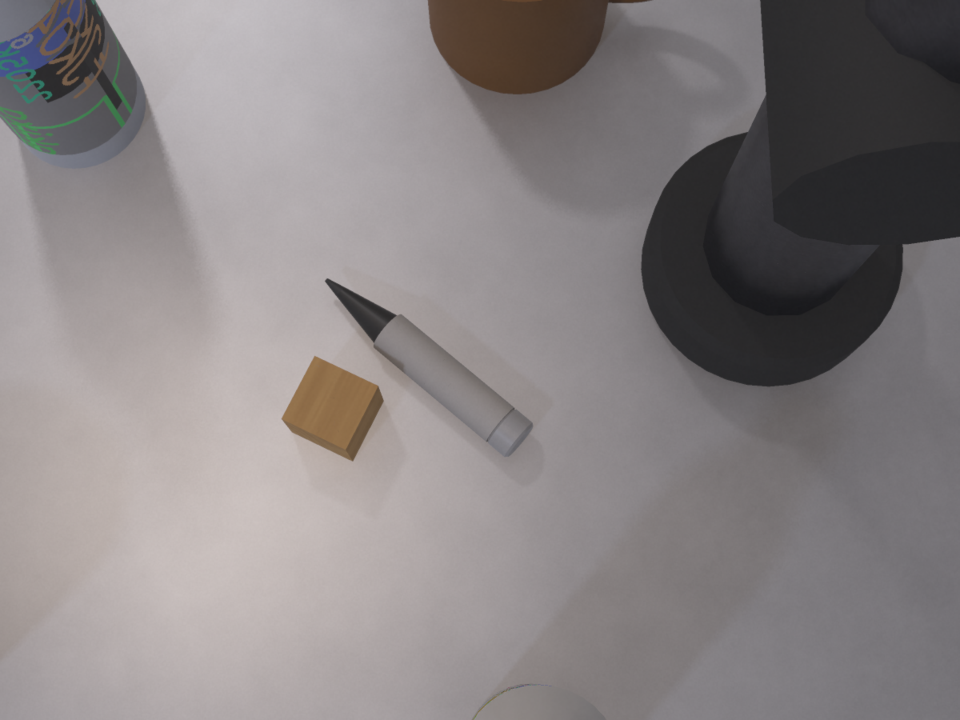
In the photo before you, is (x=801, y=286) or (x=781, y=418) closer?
(x=801, y=286)

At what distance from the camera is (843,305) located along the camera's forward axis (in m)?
0.504

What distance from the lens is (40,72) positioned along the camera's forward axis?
0.476 metres

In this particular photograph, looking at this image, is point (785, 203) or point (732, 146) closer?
point (785, 203)

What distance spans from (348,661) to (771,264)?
223 millimetres

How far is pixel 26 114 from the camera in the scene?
504 millimetres

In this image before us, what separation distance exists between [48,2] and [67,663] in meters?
0.252

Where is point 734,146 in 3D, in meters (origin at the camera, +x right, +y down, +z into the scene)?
(0.103, -0.087, 0.521)

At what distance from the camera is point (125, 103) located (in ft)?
1.765

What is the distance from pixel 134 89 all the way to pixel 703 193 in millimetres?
243

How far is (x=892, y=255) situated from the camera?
50.9cm

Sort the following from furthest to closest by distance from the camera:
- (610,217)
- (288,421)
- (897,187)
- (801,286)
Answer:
(610,217) → (288,421) → (801,286) → (897,187)

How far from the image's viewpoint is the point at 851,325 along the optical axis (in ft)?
1.649

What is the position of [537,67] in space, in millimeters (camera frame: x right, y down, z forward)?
(24, -123, 542)

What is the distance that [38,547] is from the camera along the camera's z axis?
51.8cm

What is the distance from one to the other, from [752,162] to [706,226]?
0.308 ft

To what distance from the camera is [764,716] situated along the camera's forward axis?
0.501 m
